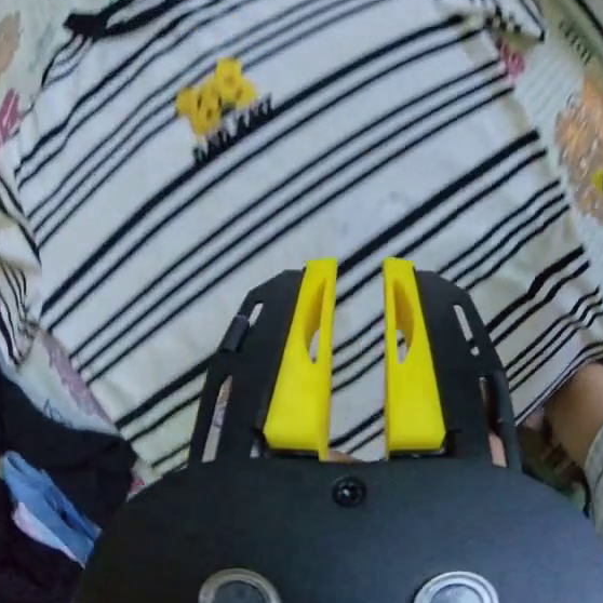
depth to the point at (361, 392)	287 mm.
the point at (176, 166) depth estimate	242 mm.
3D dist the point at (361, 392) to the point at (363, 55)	316 mm.
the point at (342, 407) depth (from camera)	291 mm.
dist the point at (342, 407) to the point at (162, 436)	195 mm.
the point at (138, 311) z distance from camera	271 mm.
